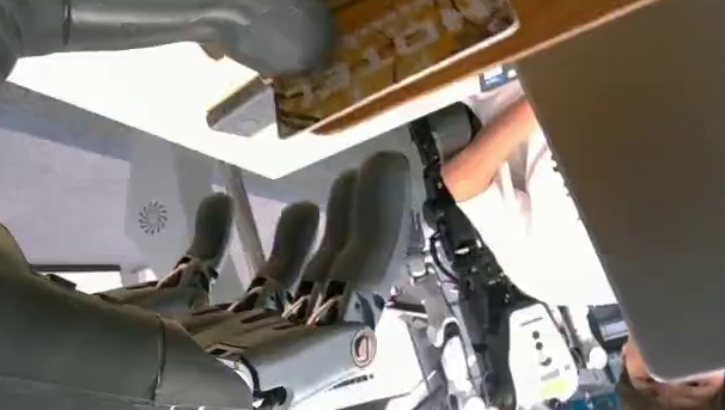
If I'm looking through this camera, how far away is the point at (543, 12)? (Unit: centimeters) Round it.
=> 14 cm.
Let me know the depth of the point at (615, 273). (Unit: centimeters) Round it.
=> 21 cm.
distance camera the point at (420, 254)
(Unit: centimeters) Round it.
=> 207 cm.
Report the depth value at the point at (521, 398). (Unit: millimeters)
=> 1874 mm.
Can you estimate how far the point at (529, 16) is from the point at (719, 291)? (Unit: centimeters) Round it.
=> 13 cm.
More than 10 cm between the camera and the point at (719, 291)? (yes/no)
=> Yes.
